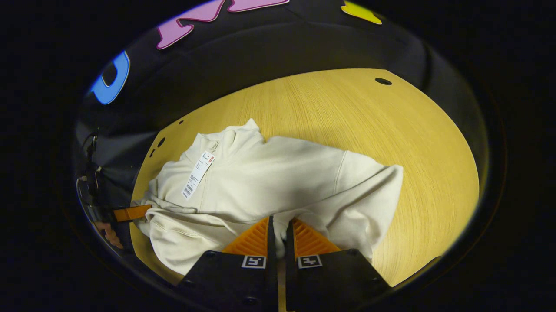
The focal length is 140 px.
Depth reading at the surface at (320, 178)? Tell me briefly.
Depth: 17.8 cm.

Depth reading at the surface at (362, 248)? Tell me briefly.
Depth: 9.5 cm.

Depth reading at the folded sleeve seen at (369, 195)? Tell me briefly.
Depth: 13.1 cm.

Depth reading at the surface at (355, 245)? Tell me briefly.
Depth: 10.2 cm.

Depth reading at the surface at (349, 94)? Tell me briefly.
Depth: 27.3 cm.

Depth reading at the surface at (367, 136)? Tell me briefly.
Depth: 20.0 cm.

